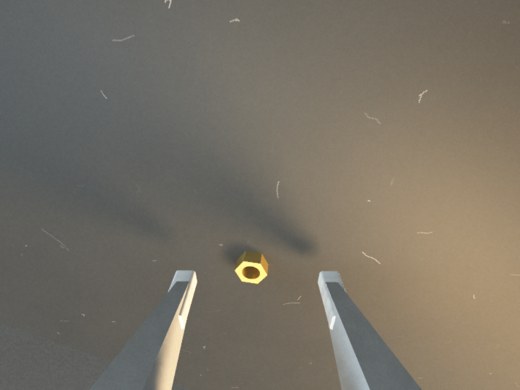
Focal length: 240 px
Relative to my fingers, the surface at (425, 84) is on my right.
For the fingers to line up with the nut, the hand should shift 0.4 cm to the left.
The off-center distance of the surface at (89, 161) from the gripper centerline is 8.3 cm to the left.
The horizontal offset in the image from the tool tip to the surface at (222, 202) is 1.8 cm to the left.
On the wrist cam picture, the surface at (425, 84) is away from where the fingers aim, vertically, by 9.1 cm up.
